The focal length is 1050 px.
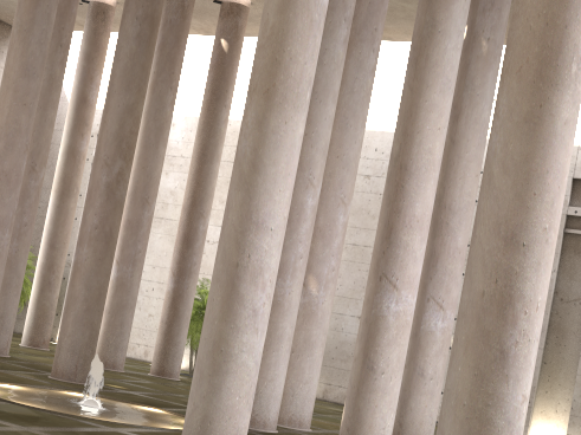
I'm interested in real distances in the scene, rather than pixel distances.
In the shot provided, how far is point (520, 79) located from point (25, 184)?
16.6 metres

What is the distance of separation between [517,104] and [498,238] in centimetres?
129

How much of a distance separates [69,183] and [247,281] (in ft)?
61.3

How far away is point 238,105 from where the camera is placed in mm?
34081

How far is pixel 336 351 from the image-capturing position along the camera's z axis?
102ft

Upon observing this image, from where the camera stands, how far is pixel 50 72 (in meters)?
24.8

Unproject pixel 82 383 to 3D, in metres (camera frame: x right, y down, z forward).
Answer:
(-4.16, 3.32, 20.67)

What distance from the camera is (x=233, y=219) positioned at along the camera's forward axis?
1286cm

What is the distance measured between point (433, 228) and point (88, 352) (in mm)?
7247

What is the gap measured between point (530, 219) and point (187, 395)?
1449 cm

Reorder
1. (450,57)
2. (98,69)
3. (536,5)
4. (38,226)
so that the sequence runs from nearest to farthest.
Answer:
(536,5), (450,57), (98,69), (38,226)

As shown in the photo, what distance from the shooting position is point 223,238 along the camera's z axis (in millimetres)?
12940

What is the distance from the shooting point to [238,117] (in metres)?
34.0

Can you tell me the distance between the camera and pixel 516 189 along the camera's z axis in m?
9.95

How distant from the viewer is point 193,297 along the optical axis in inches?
1104

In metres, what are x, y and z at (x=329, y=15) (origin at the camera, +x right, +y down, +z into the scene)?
(0.69, -3.58, 18.96)

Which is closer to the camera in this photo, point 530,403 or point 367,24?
point 367,24

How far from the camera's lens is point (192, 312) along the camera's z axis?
30240 millimetres

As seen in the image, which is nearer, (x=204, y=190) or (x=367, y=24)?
(x=367, y=24)

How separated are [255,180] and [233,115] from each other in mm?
21495

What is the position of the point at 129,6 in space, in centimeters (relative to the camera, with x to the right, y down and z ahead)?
(-328, -428, 2149)

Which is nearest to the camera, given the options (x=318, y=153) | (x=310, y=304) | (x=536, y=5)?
(x=536, y=5)

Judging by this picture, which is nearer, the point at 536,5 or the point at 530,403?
the point at 536,5
